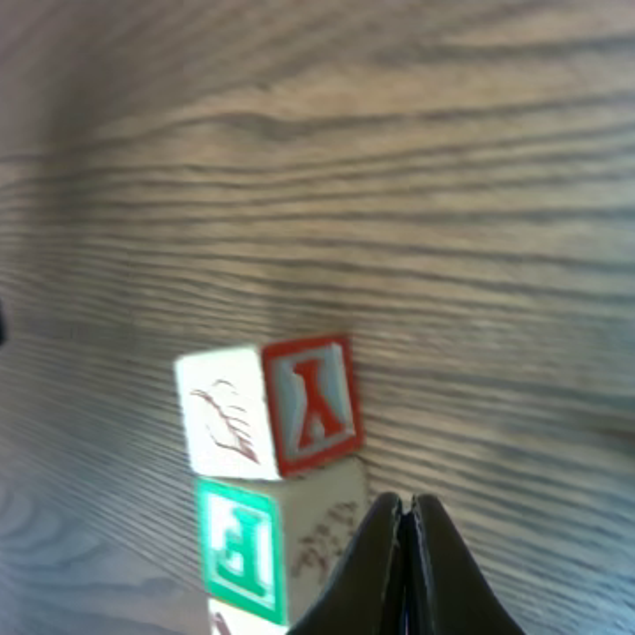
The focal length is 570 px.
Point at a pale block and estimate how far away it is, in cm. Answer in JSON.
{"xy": [265, 395], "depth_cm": 12.2}
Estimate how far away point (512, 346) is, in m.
0.120
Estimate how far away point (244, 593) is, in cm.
13.1
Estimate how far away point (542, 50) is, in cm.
11.0
